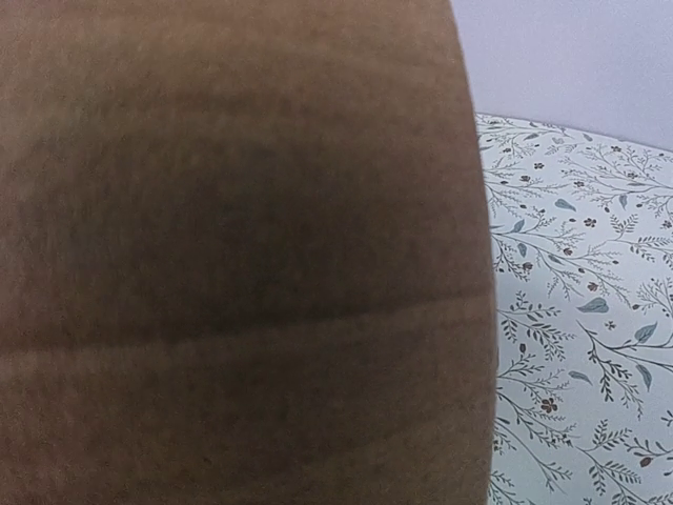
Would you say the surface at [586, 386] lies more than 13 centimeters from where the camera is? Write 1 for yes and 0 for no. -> 1
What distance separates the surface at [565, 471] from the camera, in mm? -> 200 millimeters
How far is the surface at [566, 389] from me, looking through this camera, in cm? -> 24.8 centimeters
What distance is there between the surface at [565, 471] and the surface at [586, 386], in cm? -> 7.7 centimeters
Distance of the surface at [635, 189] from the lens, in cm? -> 36.1 centimeters
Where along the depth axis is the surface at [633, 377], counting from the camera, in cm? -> 22.4 centimeters
